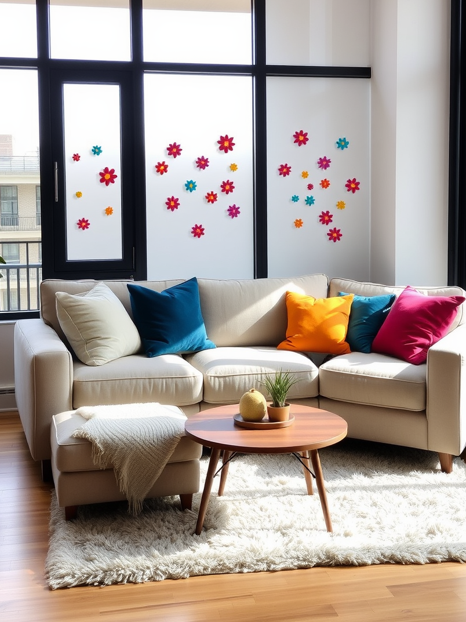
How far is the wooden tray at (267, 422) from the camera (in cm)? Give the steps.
Endpoints: (233, 420), (294, 421)
Physical size ≈ 24.9 cm
Size in pixels = √((294 − 233)² + (421 − 420)²) = 61 px
Focal length ≈ 730 px
Depth = focal length × physical size ÷ size in pixels = 730 × 24.9 ÷ 61 = 298.0 cm
